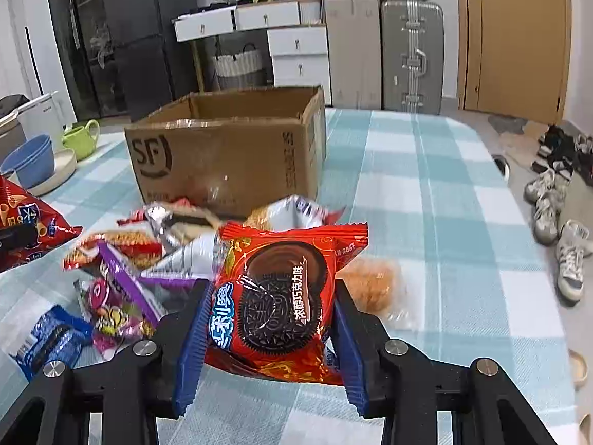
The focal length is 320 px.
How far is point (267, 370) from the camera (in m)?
0.095
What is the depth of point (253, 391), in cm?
20.0
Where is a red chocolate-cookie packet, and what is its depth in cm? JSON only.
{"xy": [273, 301], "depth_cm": 10.2}
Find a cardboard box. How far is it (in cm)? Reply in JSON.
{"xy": [241, 150], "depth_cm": 31.4}
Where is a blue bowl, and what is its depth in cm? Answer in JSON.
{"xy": [33, 159], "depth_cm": 67.5}
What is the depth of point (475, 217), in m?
0.323
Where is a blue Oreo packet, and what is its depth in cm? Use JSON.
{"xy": [58, 336], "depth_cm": 21.3}
